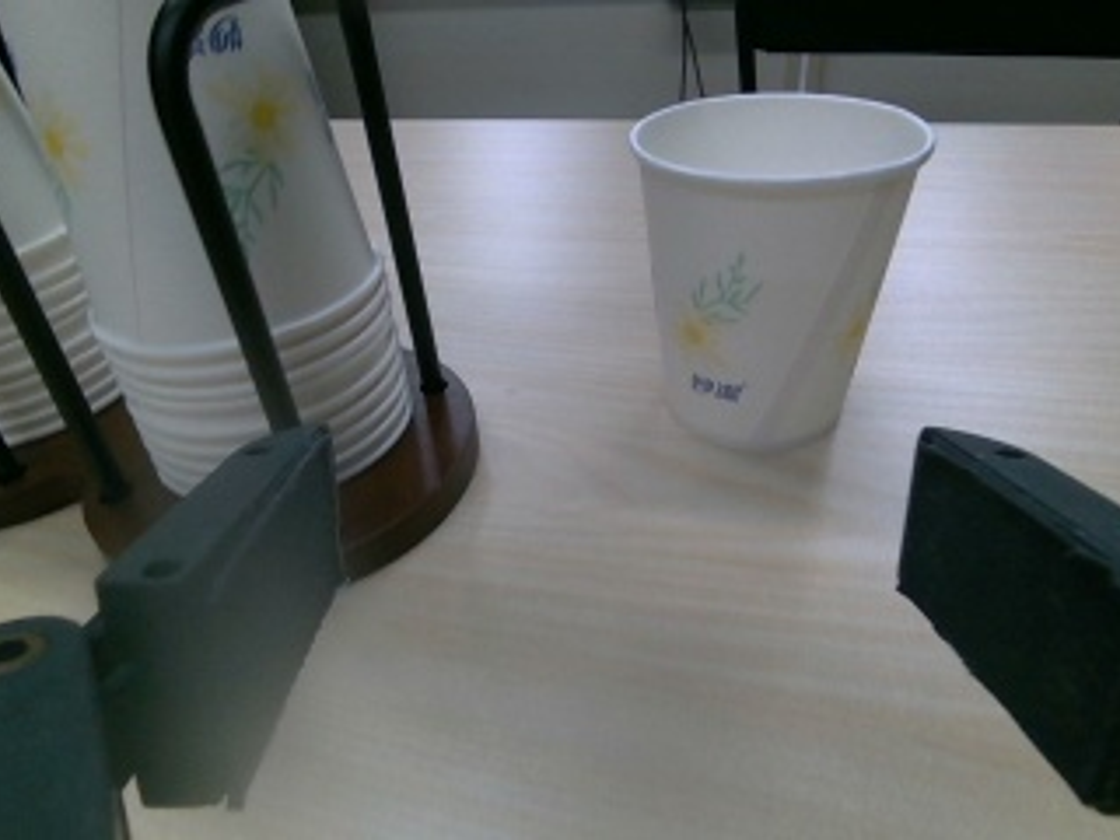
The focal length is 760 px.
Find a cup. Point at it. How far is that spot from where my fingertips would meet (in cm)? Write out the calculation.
Where the fingertips would meet: at (611, 463), depth ≈ 11.2 cm
Cup: at (757, 327), depth ≈ 18.6 cm
Ahead = object depth - fingertip depth = 18.6 - 11.2 = 7.4 cm
Right of the fingertips ≈ 4.2 cm
Down from the fingertips ≈ -2.9 cm
Total distance = sqrt(ahead^2 + right^2 + down^2) = sqrt(7.4^2 + 4.2^2 + (-2.9)^2) = 9.0 cm
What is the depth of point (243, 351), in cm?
14.9
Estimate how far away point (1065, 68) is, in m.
1.212
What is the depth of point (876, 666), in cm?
15.5
